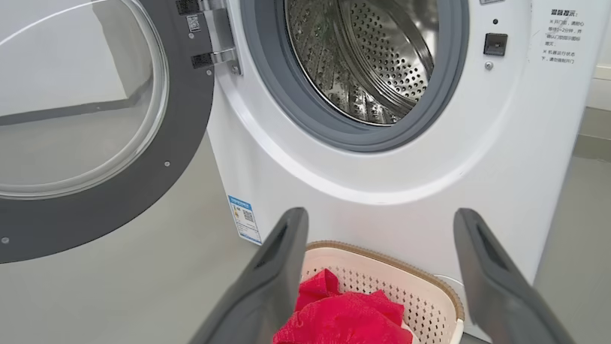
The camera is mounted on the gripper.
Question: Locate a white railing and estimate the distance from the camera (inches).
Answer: White railing not found.

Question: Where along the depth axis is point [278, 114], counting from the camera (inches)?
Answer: 24.9

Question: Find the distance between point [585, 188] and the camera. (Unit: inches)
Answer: 35.2

